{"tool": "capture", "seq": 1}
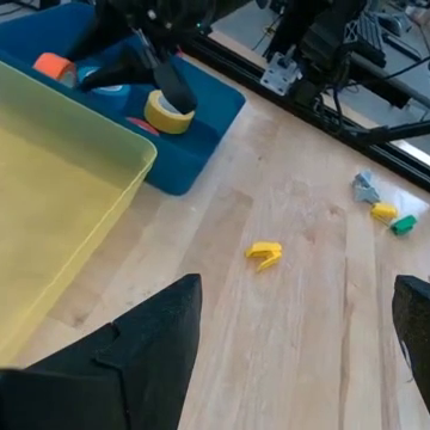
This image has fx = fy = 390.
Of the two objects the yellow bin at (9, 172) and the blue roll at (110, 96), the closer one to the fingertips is the yellow bin.
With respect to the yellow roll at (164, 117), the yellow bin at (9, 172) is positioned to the left in the frame.
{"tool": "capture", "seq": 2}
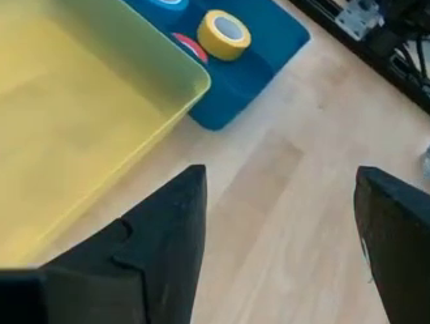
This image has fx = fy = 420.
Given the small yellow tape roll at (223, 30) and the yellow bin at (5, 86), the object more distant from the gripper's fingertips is the small yellow tape roll.
